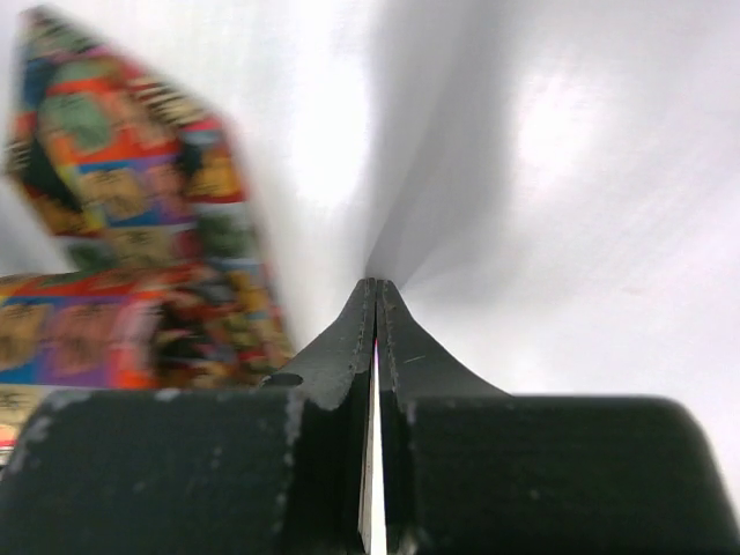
Prompt: How far does the camera sit from the point at x=260, y=531?
Response: That's 3.4 centimetres.

Prompt: ok so the point at x=726, y=301 and the point at x=501, y=84, which one is further away from the camera in this shot
Response: The point at x=726, y=301 is further.

Prompt: which one is more distant the point at x=483, y=353 or the point at x=441, y=493
Response: That's the point at x=483, y=353.

Prompt: what is distance of the point at x=405, y=371 to the camera
Response: 8.0 centimetres from the camera.

Prompt: How distant is the point at x=405, y=371 from the point at x=224, y=500?
Response: Best guess: 4.9 centimetres.

